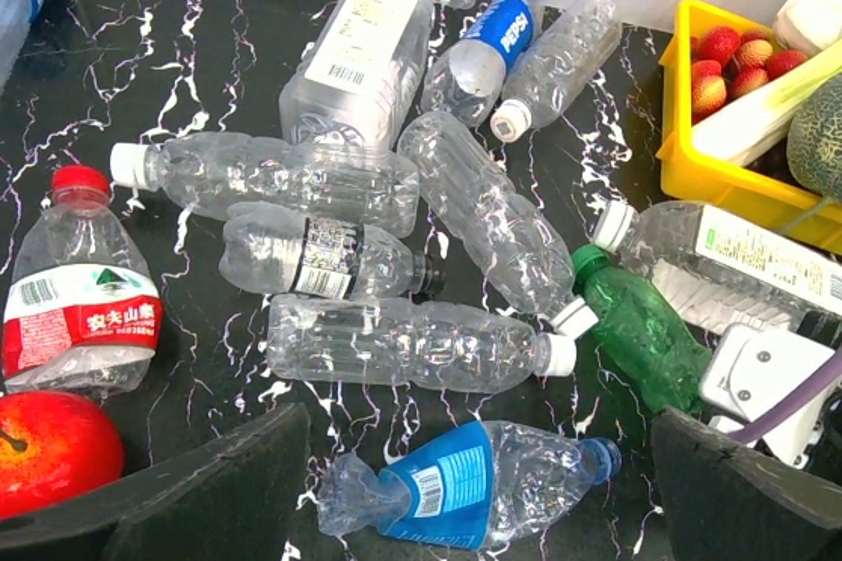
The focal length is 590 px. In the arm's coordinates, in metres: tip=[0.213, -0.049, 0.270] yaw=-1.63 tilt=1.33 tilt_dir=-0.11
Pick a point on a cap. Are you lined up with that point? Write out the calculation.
Cap: at (510, 121)
Where the gripper would land if lowered straight down: (387, 540)
Offset right in the picture ≈ 0.074 m
Offset up in the picture ≈ 0.349 m
Picture right, in the arm's axes = (cos(yaw), sin(yaw)) = (cos(-1.63), sin(-1.63)) = (-0.059, -0.998)
Picture up, in the arm's axes = (-sin(yaw), cos(yaw)) = (0.998, -0.059)
Move = offset right · picture right + offset up · picture up = 0.074 · (-0.059, -0.998) + 0.349 · (0.998, -0.059) = (0.344, -0.094) m
New position = tip + move = (0.213, -0.049) + (0.344, -0.094) = (0.557, -0.143) m
Length of the move = √(0.344² + (-0.094)²) = 0.357 m
Lined up (within 0.02 m)? 0.357 ≥ 0.02, so no
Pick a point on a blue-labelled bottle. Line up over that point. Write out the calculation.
Blue-labelled bottle: at (491, 483)
Where the gripper would land if lowered straight down: (387, 540)
Offset right in the picture ≈ 0.058 m
Offset up in the picture ≈ 0.033 m
Picture right, in the arm's axes = (cos(yaw), sin(yaw)) = (cos(-1.63), sin(-1.63)) = (-0.059, -0.998)
Picture up, in the arm's axes = (-sin(yaw), cos(yaw)) = (0.998, -0.059)
Move = offset right · picture right + offset up · picture up = 0.058 · (-0.059, -0.998) + 0.033 · (0.998, -0.059) = (0.030, -0.060) m
New position = tip + move = (0.213, -0.049) + (0.030, -0.060) = (0.243, -0.109) m
Length of the move = √(0.030² + (-0.060)²) = 0.067 m
Lined up before the move (within 0.02 m)? 0.067 ≥ 0.02, so no
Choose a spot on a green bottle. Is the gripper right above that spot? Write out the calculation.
Green bottle: at (642, 332)
Where the gripper would land if lowered straight down: (387, 540)
Offset right in the picture ≈ 0.174 m
Offset up in the picture ≈ 0.155 m
Picture right, in the arm's axes = (cos(yaw), sin(yaw)) = (cos(-1.63), sin(-1.63)) = (-0.059, -0.998)
Picture up, in the arm's axes = (-sin(yaw), cos(yaw)) = (0.998, -0.059)
Move = offset right · picture right + offset up · picture up = 0.174 · (-0.059, -0.998) + 0.155 · (0.998, -0.059) = (0.144, -0.183) m
New position = tip + move = (0.213, -0.049) + (0.144, -0.183) = (0.357, -0.232) m
Length of the move = √(0.144² + (-0.183)²) = 0.233 m
Lined up (within 0.02 m)? 0.233 ≥ 0.02, so no
